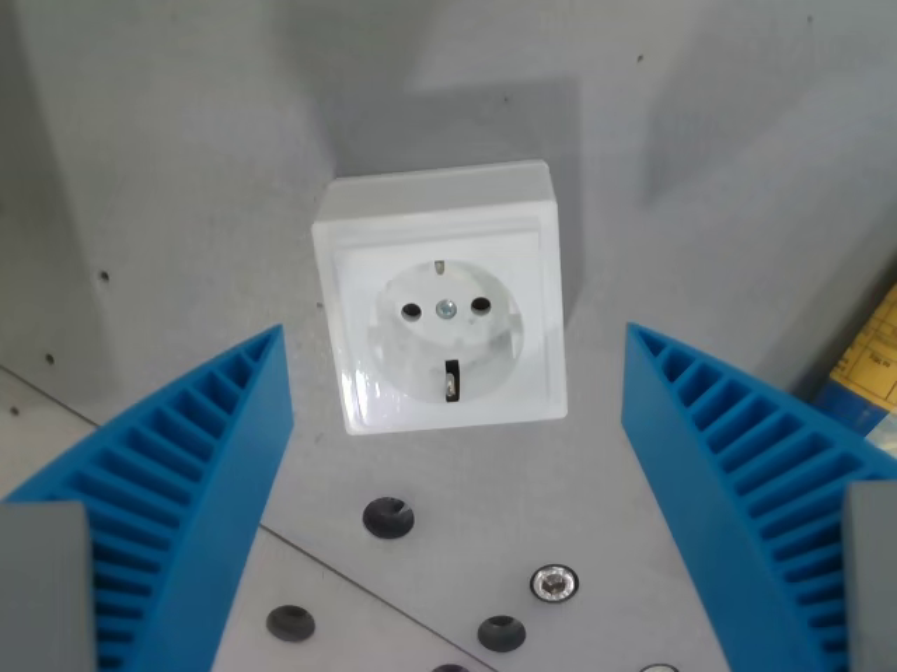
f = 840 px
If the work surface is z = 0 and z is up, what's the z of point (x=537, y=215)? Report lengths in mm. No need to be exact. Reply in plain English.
It's 46mm up.

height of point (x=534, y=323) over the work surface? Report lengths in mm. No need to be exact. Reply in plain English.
Its height is 49mm.

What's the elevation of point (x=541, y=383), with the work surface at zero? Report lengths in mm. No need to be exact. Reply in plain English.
Its height is 48mm.

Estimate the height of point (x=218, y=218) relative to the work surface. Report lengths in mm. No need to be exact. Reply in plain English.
Its height is 0mm.

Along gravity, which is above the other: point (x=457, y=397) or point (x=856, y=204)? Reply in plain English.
It's point (x=457, y=397).

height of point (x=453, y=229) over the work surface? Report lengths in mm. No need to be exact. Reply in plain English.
It's 46mm up.

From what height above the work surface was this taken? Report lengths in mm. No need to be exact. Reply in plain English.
It's 247mm up.

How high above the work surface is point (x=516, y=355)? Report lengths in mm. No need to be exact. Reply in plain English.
It's 47mm up.

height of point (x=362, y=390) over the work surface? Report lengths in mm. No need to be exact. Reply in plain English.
It's 45mm up.

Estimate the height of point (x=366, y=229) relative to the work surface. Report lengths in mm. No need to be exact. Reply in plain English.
It's 46mm up.

